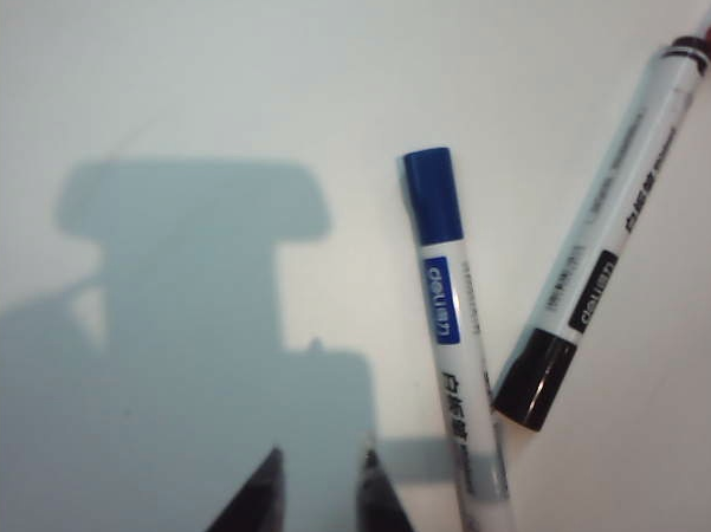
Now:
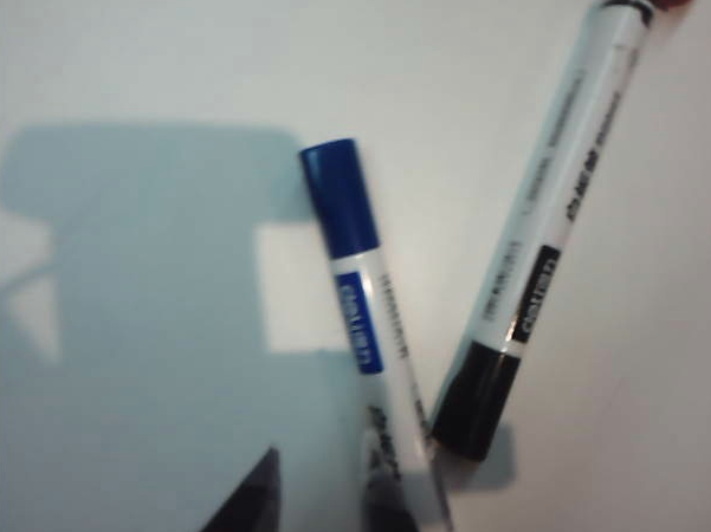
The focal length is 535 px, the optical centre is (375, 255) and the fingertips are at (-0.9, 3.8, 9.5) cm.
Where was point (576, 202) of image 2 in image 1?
[634, 217]
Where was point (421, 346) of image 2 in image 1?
[491, 328]
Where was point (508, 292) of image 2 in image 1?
[570, 288]
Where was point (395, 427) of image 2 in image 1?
[465, 392]
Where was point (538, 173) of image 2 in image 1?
[602, 190]
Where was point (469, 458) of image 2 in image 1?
[526, 427]
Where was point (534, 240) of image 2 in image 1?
[595, 246]
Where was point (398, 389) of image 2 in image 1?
[469, 360]
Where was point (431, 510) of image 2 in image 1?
[491, 468]
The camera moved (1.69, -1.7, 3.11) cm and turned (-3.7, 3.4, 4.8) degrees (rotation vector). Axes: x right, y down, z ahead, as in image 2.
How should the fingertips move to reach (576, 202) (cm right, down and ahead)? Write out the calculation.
Match in image 1: (634, 217)
Lens distortion: small
With the camera's turn undone = (634, 217) rotated by (3.7, -3.4, -4.8) degrees = (592, 164)
Parallax in y = 164 - 202 = -38 px
Pixels from centre = 164 - 255 = -91 px
Depth = (focal length * move down - pixels from centre * move ahead) / parallax = (535 * (-1.7) - (-91) * 3.11) / (-38) = (-909.5 - (-283.01)) / (-38) = -626.49 / (-38) = 16.5 cm
Right of the camera = (x - centre x) * depth / focal length = (576 - 375) * 16.5 / 535 = 6.2 cm
Down from the camera = (y - centre y) * depth / focal length = (202 - 255) * 16.5 / 535 = -1.6 cm
From the fingertips = (right, down, depth) - fingertips = (6.2, -1.6, 16.5) - (-0.9, 3.8, 9.5) = (7.1, -5.4, 7.0) cm
If I closed now, would that point be between the fingertips? no
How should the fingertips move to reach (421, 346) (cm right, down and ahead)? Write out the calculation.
Match in image 1: (491, 328)
Lens distortion: small
With the camera's turn undone = (491, 328) rotated by (3.7, -3.4, -4.8) degrees = (462, 284)
Parallax in y = 284 - 346 = -62 px
Pixels from centre = 284 - 255 = 29 px
Depth = (focal length * move down - pixels from centre * move ahead) / parallax = (535 * (-1.7) - 29 * 3.11) / (-62) = (-909.5 - 90.19) / (-62) = -999.69 / (-62) = 16.1 cm
Right of the camera = (x - centre x) * depth / focal length = (421 - 375) * 16.1 / 535 = 1.4 cm
Down from the camera = (y - centre y) * depth / focal length = (346 - 255) * 16.1 / 535 = 2.7 cm
From the fingertips = (right, down, depth) - fingertips = (1.4, 2.7, 16.1) - (-0.9, 3.8, 9.5) = (2.3, -1.1, 6.6) cm
If I closed now, would that point be between the fingertips? no
